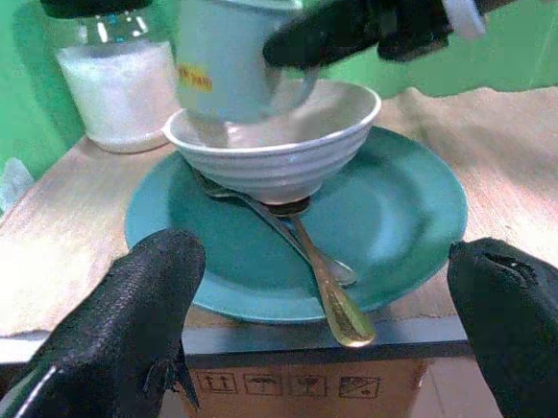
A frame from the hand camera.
<question>Okay, the gold-handled spoon at x=323, y=288 versus the surface at x=259, y=229: which one's closer to the camera?</question>
<answer>the gold-handled spoon at x=323, y=288</answer>
<question>The surface at x=392, y=115 from the gold-handled spoon at x=323, y=288, distance? Give it in mm.</question>
<answer>273 millimetres</answer>
<question>How far off is the surface at x=424, y=258 from whoever took this picture? Give it in mm.</question>
<answer>222 millimetres</answer>
<question>Depth of the surface at x=284, y=173 from the viewer? Give it in mm.</question>
<answer>232 millimetres</answer>
<question>How far is it from the surface at x=2, y=328 over to the surface at x=113, y=116? Give it in mm.</question>
<answer>215 millimetres</answer>
<question>The surface at x=113, y=116 is it farther from camera than the surface at x=281, y=108? (Y/N)</question>
<answer>Y</answer>
